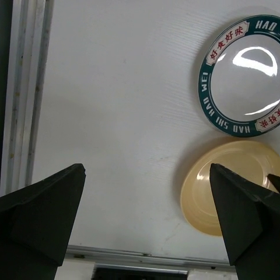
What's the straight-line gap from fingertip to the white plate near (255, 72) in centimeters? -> 28.3cm
